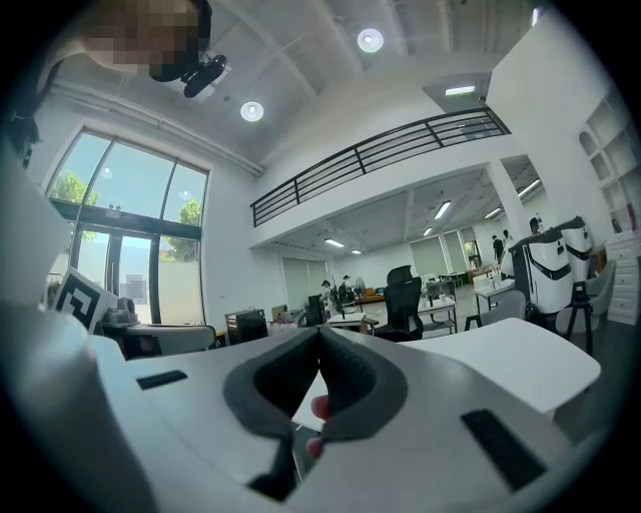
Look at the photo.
**What is the depth separation between the surface at <436, 169> and the surface at <304, 154>, the farther of the two?**
Approx. 1.55 m.

**The surface at <344, 157> is it farther from camera than the surface at <305, 230>? Return a boolean.**
False

**Give me the difference in range between the surface at <275, 278> and the surface at <333, 178>, the first being farther.**
Approx. 1.40 m.

**Depth to the surface at <337, 199>, please.**
Approx. 2.57 m.

**What's the as-the-crow-flies distance from the surface at <436, 169> to the surface at <333, 178>?**
Approx. 1.87 m.

**What is the true 3D distance from the surface at <304, 154> to the surface at <275, 278>?**
Approx. 3.41 m.

**Compute the norm of the vector from the surface at <344, 157> to the surface at <305, 230>.**
Approx. 1.99 m.

